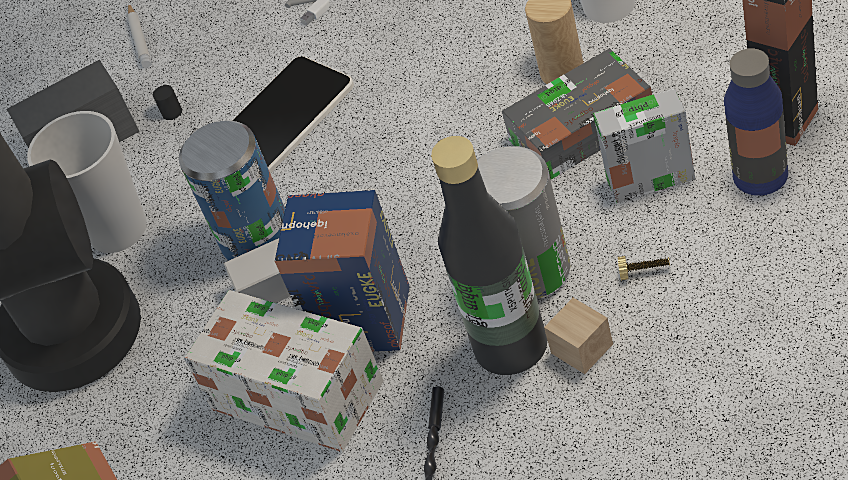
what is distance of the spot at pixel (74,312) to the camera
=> Estimated at 4.6 ft.
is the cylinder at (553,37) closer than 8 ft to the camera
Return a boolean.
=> True
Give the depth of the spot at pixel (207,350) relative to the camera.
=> Maybe 4.4 ft.
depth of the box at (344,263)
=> About 4.3 ft from the camera.
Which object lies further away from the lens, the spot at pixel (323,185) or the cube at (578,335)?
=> The spot at pixel (323,185) is the more distant one.
